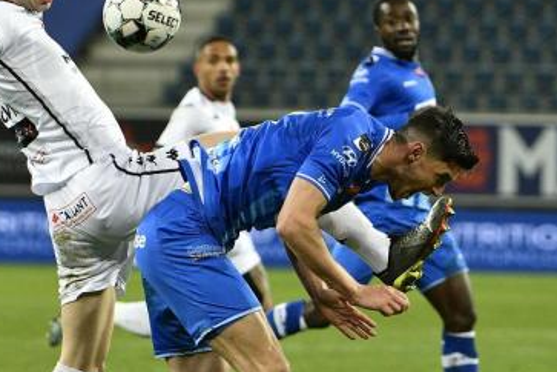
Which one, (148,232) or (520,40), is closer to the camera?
(148,232)

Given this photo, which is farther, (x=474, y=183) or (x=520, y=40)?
(x=520, y=40)

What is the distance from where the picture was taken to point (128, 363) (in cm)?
2771

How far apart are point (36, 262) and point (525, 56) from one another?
10.6 m

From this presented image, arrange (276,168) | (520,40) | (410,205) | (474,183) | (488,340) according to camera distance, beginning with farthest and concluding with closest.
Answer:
(520,40)
(474,183)
(488,340)
(410,205)
(276,168)

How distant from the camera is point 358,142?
12.1 m

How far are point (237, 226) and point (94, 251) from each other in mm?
729

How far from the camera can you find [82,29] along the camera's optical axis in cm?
6417

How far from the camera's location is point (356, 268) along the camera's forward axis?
63.0 feet

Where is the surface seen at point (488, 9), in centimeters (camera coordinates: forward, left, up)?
(5963, -360, 301)

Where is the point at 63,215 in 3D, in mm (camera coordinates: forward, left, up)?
(13048, 808, -112)

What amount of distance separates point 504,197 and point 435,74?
7.29 metres

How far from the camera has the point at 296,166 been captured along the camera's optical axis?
40.6ft

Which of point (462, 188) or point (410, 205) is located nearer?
point (410, 205)

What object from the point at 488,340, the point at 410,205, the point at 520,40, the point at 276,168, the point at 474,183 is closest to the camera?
the point at 276,168

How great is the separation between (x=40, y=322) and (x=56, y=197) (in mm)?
20941

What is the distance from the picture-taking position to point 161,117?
5127 cm

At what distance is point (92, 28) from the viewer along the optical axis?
63.9 metres

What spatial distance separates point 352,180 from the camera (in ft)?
40.0

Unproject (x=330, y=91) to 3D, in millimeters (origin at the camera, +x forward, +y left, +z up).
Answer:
(55930, -839, 1518)

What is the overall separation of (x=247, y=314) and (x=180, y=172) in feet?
2.92

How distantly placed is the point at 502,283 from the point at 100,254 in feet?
108

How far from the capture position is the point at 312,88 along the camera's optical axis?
5614 centimetres
